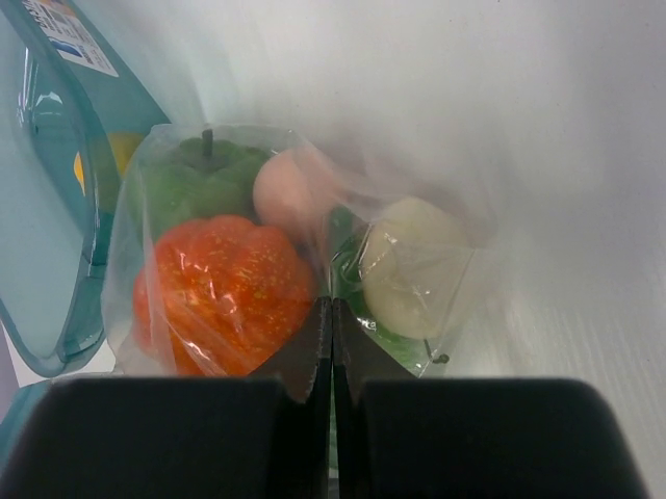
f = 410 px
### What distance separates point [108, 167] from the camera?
Somewhere near 0.218 meters.

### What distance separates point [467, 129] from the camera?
Somewhere near 0.179 meters.

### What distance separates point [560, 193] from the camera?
Somewhere near 0.161 meters.

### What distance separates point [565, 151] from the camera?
Somewhere near 0.158 meters.

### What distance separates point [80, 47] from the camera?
Somewhere near 0.276 meters.

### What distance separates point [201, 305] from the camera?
Somewhere near 0.132 meters.

